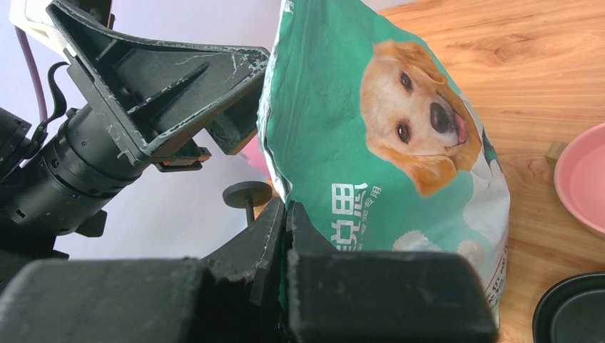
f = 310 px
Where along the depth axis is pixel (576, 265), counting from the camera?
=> ~31.9 centimetres
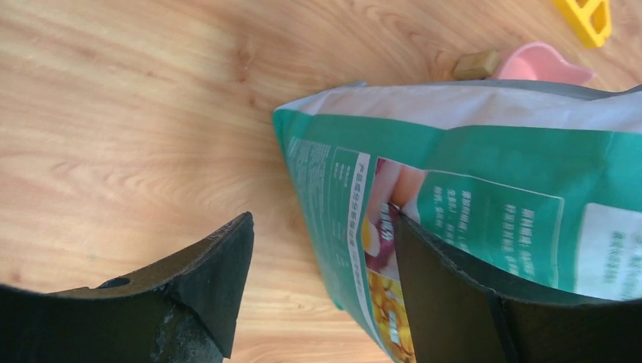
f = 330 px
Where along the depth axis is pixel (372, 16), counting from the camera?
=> ~30.4 centimetres
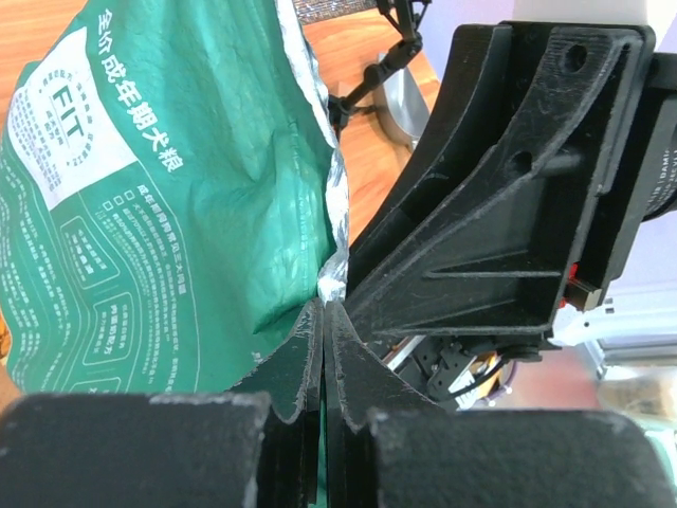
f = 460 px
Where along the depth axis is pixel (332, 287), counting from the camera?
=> ~14.5 centimetres
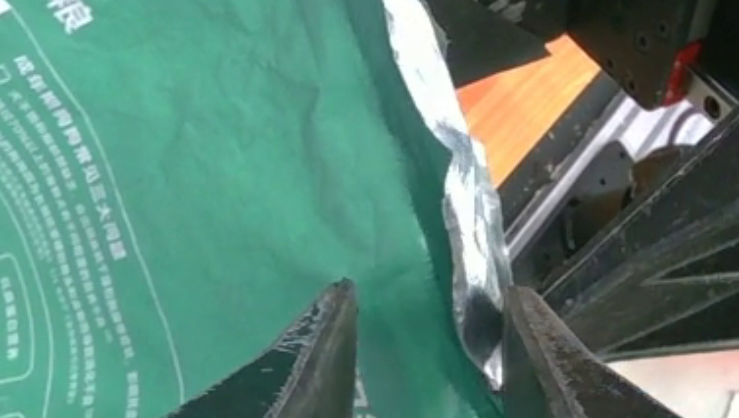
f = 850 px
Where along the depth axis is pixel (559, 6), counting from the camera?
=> ~22.5 centimetres
